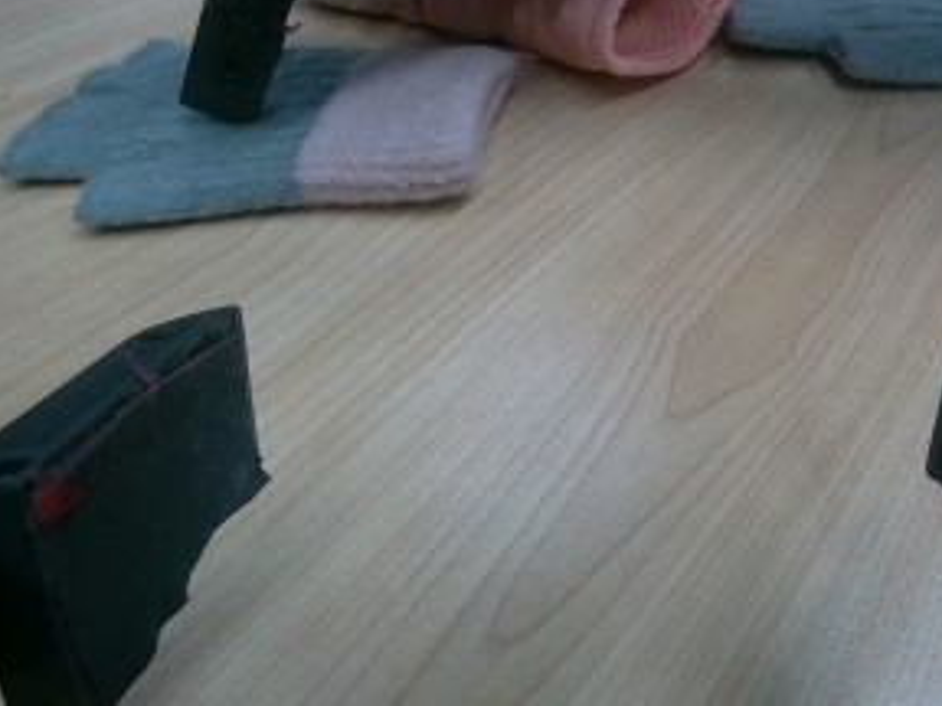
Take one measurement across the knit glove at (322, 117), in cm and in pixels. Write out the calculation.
Physical size ≈ 16.0 cm
Edge pixels: (9, 144), (498, 103)
Size in the image = √((498 − 9)² + (144 − 103)²) = 491 px
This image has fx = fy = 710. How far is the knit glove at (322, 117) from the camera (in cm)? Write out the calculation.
Distance from the camera = focal length × physical size / size in the image = 710 × 16.0 / 491 = 23.1 cm
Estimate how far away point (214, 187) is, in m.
0.205
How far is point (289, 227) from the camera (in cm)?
20.5
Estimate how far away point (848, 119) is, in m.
0.234
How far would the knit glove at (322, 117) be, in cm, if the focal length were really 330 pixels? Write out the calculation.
Distance from the camera = focal length × physical size / size in the image = 330 × 16.0 / 491 = 10.8 cm
